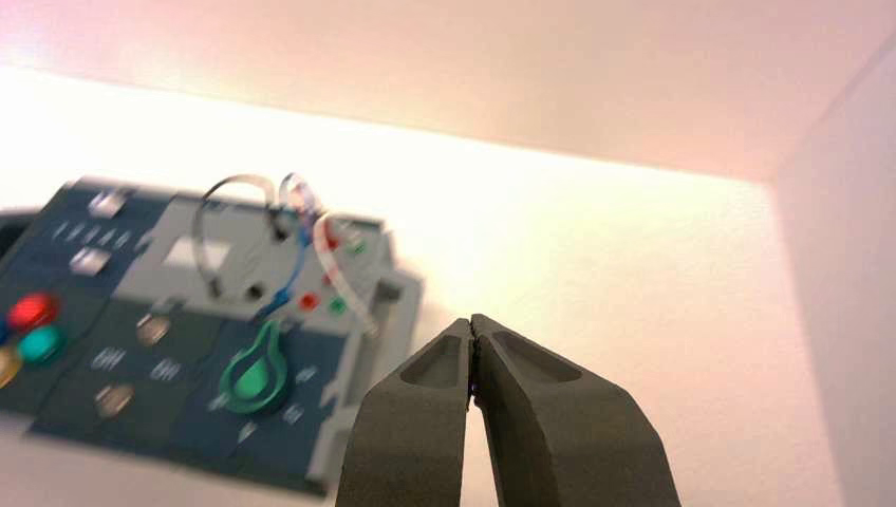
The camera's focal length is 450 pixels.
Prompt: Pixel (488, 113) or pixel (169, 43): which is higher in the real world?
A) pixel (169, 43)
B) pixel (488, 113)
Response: A)

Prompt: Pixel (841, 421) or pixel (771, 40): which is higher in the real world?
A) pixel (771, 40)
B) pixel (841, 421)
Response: A)

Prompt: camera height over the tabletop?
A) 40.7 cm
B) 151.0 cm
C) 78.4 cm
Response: A)

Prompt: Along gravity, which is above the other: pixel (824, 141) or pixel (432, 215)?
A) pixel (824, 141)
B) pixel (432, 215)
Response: A)

